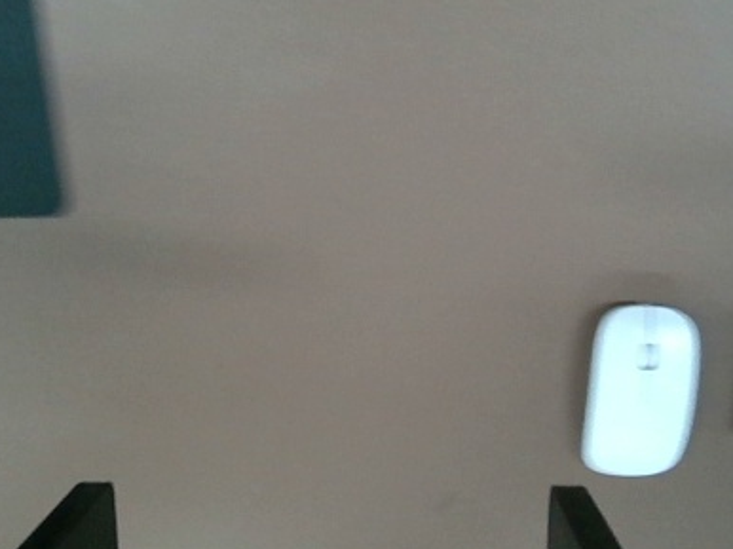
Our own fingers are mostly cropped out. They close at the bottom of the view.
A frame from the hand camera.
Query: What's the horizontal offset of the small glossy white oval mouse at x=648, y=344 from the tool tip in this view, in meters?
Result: Right by 0.166 m.
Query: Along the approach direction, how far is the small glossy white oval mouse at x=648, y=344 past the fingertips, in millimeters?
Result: 259 mm.
